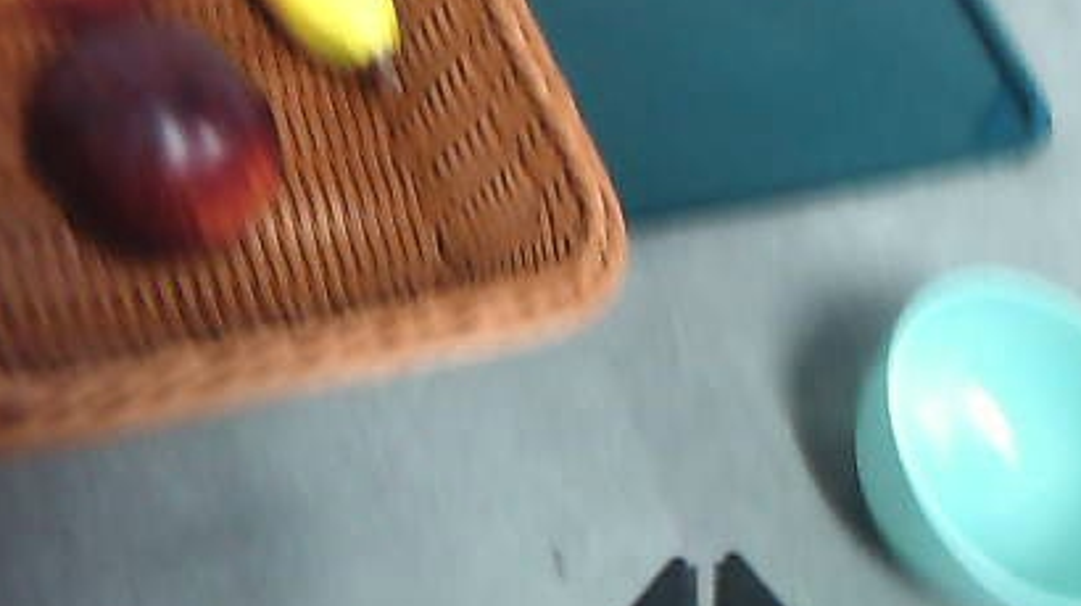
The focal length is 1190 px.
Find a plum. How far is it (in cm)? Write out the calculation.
Pixel: (156, 138)
Opposite edges: (72, 214), (232, 66)
Apparent size = sqrt((232 - 72)^2 + (214 - 66)^2) = 218 px
True size: about 5.6 cm
Distance = focal length * true size / apparent size = 1190 * 5.6 / 218 = 30.6 cm
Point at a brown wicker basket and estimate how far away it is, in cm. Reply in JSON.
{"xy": [454, 235], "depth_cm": 37.8}
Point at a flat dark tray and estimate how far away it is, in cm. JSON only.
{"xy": [755, 27], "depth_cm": 50.4}
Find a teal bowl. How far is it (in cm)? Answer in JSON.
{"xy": [1024, 446], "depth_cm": 46.5}
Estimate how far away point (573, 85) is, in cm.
44.6
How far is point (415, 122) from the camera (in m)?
0.386
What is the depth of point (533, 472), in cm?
36.9
